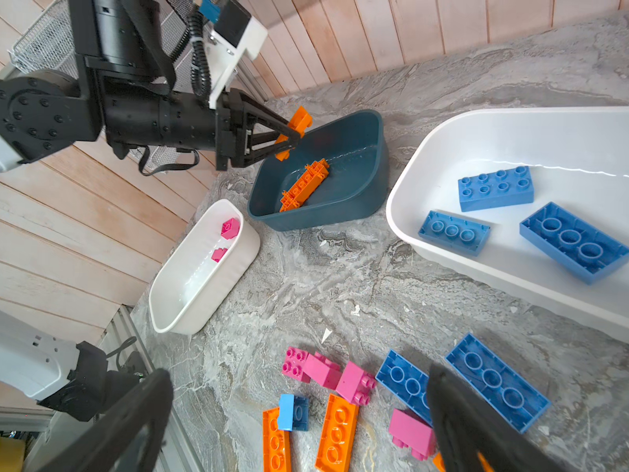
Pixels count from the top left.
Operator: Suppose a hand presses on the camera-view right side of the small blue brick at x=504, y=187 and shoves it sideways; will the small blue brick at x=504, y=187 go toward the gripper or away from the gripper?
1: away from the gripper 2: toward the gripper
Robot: 2
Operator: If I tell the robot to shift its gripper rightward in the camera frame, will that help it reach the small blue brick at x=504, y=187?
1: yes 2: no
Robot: 1
